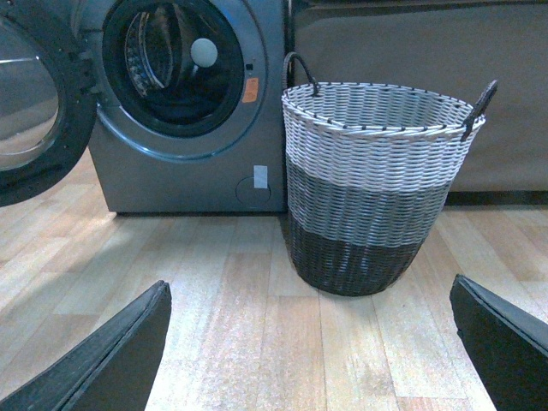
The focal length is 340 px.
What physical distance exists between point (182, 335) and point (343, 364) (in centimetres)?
34.3

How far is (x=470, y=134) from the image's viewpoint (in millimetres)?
635

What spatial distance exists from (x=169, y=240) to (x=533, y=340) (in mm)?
1040

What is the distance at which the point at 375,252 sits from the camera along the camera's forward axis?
74.7 centimetres

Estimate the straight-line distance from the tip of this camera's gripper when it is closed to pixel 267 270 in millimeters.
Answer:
831

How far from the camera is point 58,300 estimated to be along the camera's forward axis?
2.740ft

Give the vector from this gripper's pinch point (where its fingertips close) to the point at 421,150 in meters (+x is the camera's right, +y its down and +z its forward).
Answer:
(0.259, -0.130, 0.515)

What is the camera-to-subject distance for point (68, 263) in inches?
37.61

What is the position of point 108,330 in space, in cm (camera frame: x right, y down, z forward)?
(-3.9, 2.8, 7.9)

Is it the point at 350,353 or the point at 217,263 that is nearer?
the point at 350,353

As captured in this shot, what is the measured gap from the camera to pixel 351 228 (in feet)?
2.37

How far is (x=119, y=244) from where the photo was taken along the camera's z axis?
1026 millimetres

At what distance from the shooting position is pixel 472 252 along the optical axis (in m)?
0.96

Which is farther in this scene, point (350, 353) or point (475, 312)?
point (350, 353)

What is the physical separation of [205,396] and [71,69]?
0.77 m

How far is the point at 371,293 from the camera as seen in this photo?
2.715 feet

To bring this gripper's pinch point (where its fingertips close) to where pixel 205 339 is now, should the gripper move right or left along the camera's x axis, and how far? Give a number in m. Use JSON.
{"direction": "left", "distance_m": 0.154}

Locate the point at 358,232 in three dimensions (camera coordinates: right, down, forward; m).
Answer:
(0.178, 0.048, 0.722)

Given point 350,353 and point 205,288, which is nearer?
point 350,353

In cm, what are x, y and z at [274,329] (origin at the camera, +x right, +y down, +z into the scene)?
(0.0, 26.2, 74.7)

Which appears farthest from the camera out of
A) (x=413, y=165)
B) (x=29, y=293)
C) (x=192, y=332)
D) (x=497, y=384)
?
(x=29, y=293)

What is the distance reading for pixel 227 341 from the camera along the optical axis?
72.0 centimetres

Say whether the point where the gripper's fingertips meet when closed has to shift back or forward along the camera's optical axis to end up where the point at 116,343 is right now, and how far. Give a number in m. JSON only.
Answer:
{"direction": "back", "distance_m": 0.026}

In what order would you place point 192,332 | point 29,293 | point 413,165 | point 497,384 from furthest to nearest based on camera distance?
point 29,293 → point 192,332 → point 413,165 → point 497,384

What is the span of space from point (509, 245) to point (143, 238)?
1.09 meters

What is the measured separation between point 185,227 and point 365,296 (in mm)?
595

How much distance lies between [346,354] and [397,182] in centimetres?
35.8
